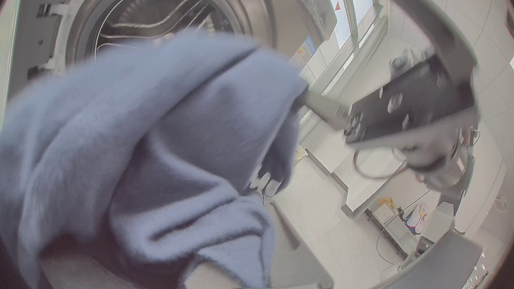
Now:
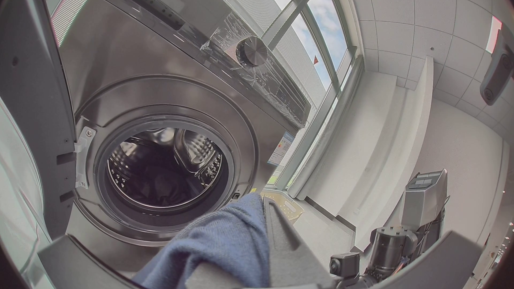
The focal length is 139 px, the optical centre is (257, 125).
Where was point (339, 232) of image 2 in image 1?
[332, 188]
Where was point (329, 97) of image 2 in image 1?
[346, 50]
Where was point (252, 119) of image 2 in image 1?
[274, 1]
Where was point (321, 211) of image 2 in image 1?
[318, 165]
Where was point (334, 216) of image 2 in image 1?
[330, 172]
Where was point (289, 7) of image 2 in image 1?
out of view
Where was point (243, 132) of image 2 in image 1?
[262, 14]
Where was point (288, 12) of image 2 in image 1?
out of view
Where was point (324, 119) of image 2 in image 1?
[336, 72]
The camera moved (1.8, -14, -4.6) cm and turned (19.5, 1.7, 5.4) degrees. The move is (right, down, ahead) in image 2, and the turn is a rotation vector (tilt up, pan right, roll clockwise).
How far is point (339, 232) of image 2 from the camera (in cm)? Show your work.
In image 1: (332, 188)
Lens distortion: too large to triangulate
Depth by eye ≈ 153.9 cm
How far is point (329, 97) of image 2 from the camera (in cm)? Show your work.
In image 1: (346, 50)
Lens distortion: too large to triangulate
Depth by eye ≈ 212.1 cm
